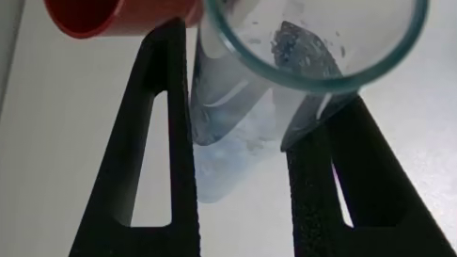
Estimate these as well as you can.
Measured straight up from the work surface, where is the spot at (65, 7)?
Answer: 83 millimeters
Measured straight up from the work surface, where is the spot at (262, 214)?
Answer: 0 millimeters
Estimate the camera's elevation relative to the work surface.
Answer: 320 millimeters
